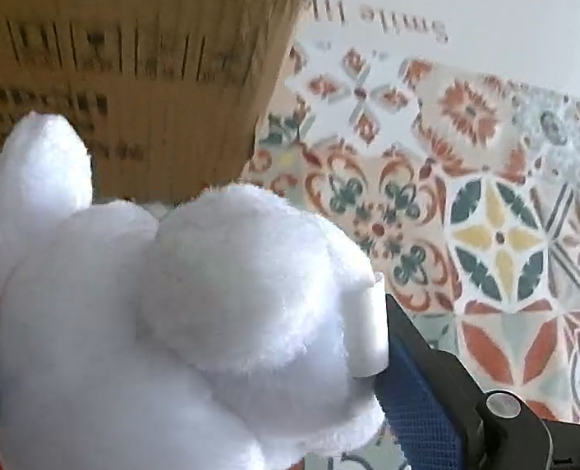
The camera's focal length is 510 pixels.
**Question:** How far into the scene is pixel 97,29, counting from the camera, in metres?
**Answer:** Around 0.139 metres

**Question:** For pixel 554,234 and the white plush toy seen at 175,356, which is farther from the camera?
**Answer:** Pixel 554,234

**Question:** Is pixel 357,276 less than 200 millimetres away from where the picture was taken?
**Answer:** Yes

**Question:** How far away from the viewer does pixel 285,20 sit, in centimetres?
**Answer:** Around 14.4 centimetres

